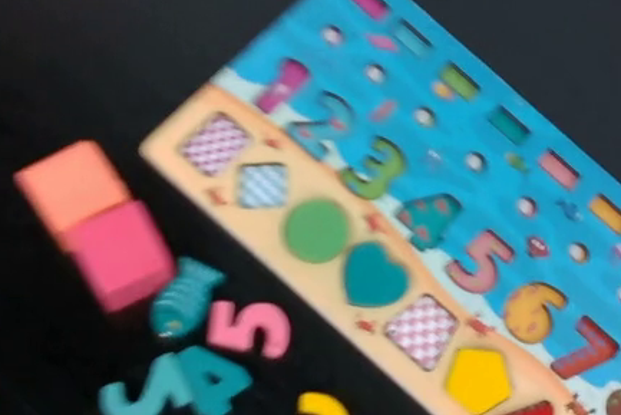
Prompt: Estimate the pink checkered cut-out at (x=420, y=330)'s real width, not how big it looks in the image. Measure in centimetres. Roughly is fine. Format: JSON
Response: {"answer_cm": 3}

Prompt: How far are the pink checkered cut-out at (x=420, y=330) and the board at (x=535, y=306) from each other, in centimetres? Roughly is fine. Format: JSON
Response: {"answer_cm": 7}

